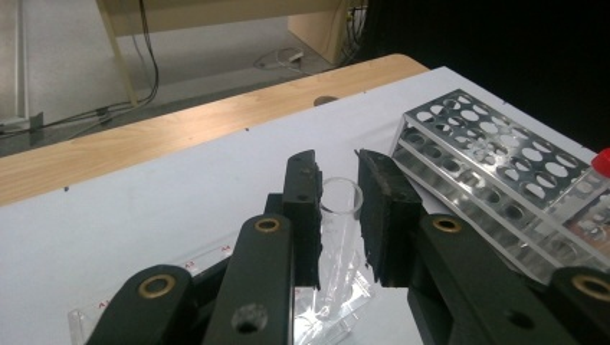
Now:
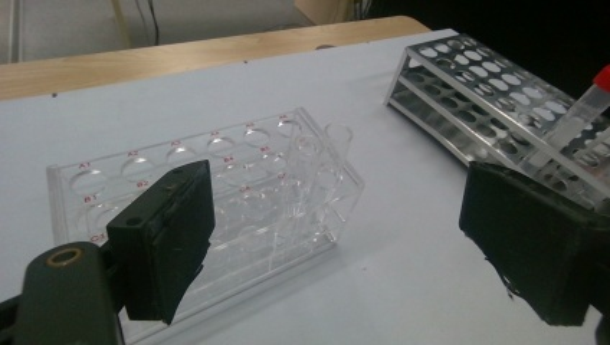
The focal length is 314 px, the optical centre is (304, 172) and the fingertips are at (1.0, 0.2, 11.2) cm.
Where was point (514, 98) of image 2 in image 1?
[513, 163]
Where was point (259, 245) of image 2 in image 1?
out of view
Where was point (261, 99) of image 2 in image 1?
[265, 172]
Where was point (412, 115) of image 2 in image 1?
[414, 176]
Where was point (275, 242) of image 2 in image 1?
out of view
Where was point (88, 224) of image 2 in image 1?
out of view
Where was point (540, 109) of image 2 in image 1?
[541, 177]
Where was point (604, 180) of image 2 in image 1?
[605, 252]
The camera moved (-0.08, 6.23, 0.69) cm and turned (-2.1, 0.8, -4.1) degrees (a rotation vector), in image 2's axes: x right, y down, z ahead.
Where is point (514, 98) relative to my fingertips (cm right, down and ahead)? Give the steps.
In image 1: (513, 163)
Lens distortion: small
Without the rotation = (513, 163) rotated by (2.1, -0.8, 4.1) degrees = (507, 166)
Shift in y = 166 - 98 = 68 px
Pixels from centre = 166 - 172 = -6 px
Depth = (focal length × move down - pixels from centre × move ahead) / shift = (314 × 6.23 - (-6) × 0.69) / 68 = (1956.22 - (-4.14)) / 68 = 1960.36 / 68 = 28.8 cm
Right of the camera ≈ 19.5 cm
Down from the camera ≈ -6.9 cm
Offset = (right, down, depth) - fingertips = (19.5, -6.9, 28.8) - (1.0, 0.2, 11.2) = (18.5, -7.1, 17.6) cm
Is that point where the fingertips would close? no
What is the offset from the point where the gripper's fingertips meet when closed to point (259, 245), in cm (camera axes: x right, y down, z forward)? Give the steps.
In image 1: out of view, so can't triangulate
Estimated depth ≈ 19.1 cm
Right of the camera = (x - centre x) × depth / focal length = (259 - 304) × 19.1 / 314 = -2.7 cm
Down from the camera = (y - centre y) × depth / focal length = (245 - 172) × 19.1 / 314 = 4.4 cm
Offset = (right, down, depth) - fingertips = (-2.7, 4.4, 19.1) - (1.0, 0.2, 11.2) = (-3.7, 4.2, 7.9) cm
Is that point where the fingertips would close? no
